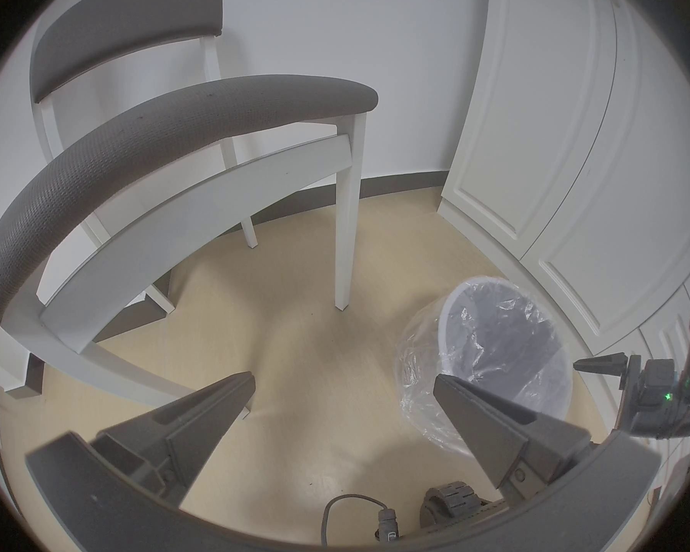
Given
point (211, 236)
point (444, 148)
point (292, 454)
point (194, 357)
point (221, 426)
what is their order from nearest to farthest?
point (221, 426), point (211, 236), point (292, 454), point (194, 357), point (444, 148)

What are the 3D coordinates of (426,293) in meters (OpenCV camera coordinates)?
(0.233, 0.050, 0.540)

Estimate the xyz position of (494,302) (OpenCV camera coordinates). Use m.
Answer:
(0.239, 0.041, 0.271)

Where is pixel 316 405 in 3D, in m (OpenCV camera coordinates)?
(-0.055, 0.259, 0.350)

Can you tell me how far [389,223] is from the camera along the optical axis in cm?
74.2

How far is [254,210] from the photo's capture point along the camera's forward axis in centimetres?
14.7

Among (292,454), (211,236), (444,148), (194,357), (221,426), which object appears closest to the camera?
(221,426)

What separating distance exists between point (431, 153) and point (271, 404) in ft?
3.672

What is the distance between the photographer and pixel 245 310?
0.476 meters

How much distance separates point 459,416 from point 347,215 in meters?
0.267

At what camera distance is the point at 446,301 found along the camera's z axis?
9.31 inches

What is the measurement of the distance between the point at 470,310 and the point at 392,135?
0.727 metres

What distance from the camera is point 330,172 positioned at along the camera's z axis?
201 mm

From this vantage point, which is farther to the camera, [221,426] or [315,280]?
[315,280]

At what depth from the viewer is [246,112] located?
8.1 cm

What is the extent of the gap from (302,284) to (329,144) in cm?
40.4

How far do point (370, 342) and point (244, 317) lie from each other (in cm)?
31.8

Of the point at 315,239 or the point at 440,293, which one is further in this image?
the point at 315,239

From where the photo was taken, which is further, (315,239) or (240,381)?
(315,239)

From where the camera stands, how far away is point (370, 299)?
0.520 m

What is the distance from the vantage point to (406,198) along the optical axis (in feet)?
2.870

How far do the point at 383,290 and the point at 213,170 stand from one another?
0.625 metres

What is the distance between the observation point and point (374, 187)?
831 mm
